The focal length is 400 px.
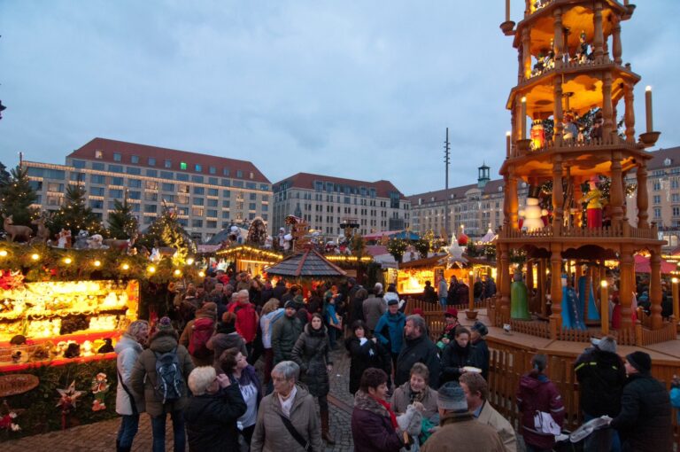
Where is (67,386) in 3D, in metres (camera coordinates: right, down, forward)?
(-4.50, 2.65, 6.54)

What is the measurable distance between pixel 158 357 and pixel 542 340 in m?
7.28

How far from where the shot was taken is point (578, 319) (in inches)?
357

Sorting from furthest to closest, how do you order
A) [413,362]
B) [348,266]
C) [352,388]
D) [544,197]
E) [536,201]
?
[348,266]
[544,197]
[536,201]
[352,388]
[413,362]

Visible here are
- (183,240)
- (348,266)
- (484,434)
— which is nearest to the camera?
(484,434)

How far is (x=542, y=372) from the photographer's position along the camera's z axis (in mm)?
4664

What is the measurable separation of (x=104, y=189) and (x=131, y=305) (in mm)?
78584

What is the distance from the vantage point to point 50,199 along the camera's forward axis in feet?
241

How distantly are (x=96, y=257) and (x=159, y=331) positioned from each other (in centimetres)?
514

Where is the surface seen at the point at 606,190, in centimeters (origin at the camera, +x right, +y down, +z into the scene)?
(1148, -151, 1709)

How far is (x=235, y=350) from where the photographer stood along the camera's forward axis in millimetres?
4355

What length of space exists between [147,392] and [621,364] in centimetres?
578

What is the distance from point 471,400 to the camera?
3312 mm

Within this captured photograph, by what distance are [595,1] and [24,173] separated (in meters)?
32.6

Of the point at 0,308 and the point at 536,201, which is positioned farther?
the point at 536,201

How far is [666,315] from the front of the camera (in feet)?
39.4

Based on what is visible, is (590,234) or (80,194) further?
(80,194)

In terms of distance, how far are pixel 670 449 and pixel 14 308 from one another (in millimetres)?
11279

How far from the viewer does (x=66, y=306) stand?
920 centimetres

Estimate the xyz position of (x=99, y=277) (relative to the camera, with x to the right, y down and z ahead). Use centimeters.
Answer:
(-575, 124, 948)

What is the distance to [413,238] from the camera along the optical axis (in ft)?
87.9

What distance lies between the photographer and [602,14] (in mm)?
9336

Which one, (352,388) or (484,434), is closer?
(484,434)
